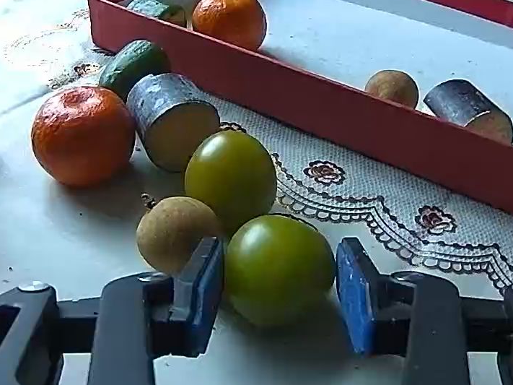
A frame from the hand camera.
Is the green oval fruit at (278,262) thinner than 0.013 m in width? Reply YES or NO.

NO.

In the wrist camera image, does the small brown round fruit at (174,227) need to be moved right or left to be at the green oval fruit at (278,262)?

right

